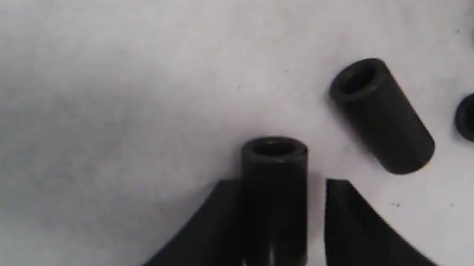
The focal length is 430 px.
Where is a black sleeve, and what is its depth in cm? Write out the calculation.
Location: (274, 205)
Edge pixels: (243, 207), (307, 207)
Span in pixels = 307 − 243 = 64 px
True span ≈ 1.6 cm
Depth = focal length × true span ÷ span in pixels = 430 × 1.6 ÷ 64 = 10.8 cm
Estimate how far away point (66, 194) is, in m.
0.101
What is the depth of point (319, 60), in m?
0.123
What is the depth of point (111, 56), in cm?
9.8
